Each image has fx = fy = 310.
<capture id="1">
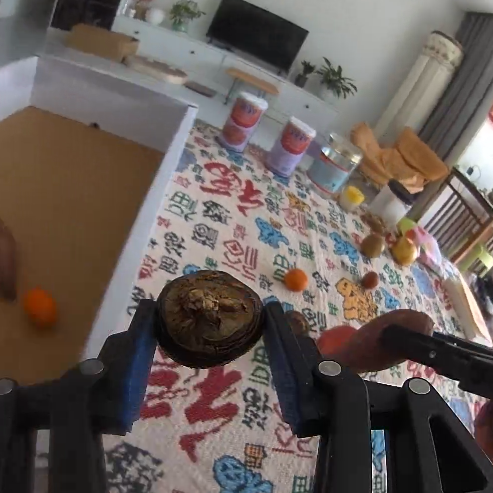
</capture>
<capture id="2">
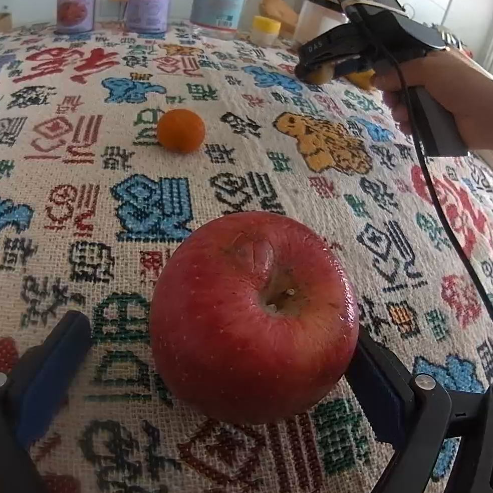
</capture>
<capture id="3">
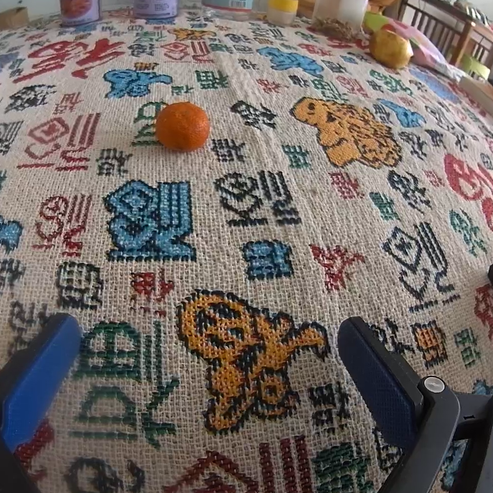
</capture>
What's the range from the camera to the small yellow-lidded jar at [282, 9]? about 0.370 meters
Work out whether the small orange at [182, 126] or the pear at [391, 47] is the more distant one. the pear
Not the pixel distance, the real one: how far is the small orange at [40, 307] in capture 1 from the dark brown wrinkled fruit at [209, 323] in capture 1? about 0.175 meters
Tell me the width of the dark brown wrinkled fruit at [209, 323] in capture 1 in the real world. about 0.039 meters
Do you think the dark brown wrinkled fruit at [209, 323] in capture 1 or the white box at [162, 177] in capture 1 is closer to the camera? the dark brown wrinkled fruit
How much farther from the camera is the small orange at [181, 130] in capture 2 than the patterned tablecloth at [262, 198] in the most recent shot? 0.026 meters
